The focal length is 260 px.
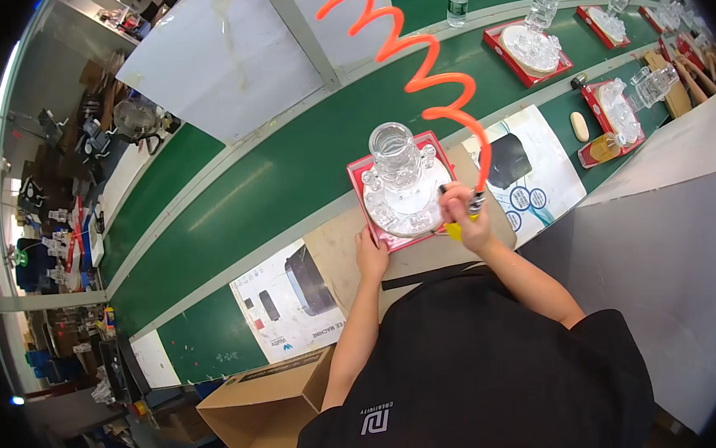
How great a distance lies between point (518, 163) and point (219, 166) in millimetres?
939

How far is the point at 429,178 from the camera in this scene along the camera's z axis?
1.846 ft

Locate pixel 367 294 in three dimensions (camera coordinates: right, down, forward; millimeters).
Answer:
(18, 141, 501)

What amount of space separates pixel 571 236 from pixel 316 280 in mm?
788

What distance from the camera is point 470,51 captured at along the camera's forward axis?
2.095 feet

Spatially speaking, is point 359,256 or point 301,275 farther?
point 301,275

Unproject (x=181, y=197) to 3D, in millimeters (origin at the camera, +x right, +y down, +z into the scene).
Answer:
(-694, -101, 832)

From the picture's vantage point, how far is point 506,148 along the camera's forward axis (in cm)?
57.3

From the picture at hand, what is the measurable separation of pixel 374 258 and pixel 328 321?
0.247 m

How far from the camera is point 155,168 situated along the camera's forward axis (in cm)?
83.0

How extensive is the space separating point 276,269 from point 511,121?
78.6 cm

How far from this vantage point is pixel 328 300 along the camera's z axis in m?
0.668

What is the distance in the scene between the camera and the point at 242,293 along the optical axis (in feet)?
2.416

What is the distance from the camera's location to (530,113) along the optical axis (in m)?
0.557

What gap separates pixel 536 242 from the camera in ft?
3.035

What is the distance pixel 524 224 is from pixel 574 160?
0.268m

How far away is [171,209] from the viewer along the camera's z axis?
2.761 feet

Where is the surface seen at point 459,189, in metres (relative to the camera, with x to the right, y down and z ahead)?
(0.154, -0.052, 0.367)

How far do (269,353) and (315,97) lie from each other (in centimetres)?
81.4
